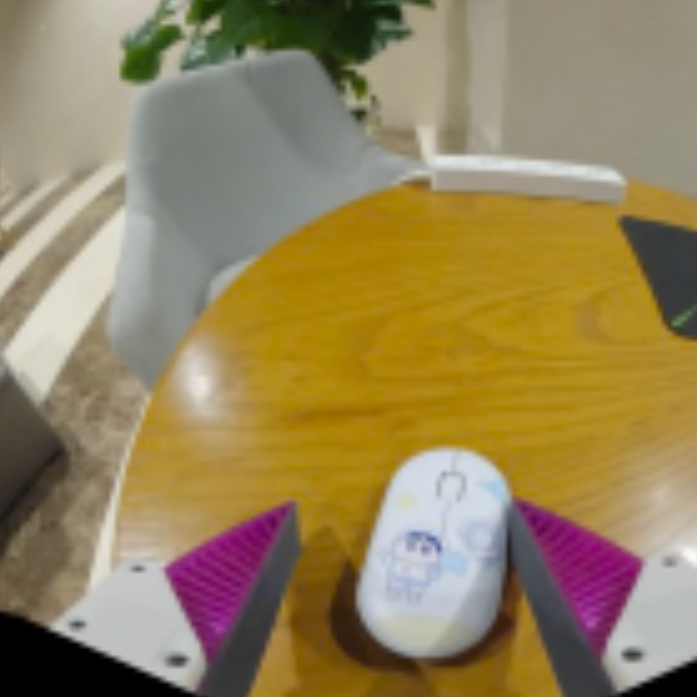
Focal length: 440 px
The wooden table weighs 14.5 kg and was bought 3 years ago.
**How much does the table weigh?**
14.5 kg

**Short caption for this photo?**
Gripper reaching for a computer mouse

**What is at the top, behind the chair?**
A green leafy plant

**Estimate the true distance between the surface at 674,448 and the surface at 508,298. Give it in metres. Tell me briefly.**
Just about 0.167 meters.

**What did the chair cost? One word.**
Unknown

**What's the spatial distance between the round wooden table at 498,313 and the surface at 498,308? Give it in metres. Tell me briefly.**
Estimated: 0.006 meters.

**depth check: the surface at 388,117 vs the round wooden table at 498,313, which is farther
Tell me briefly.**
Looks like the surface at 388,117.

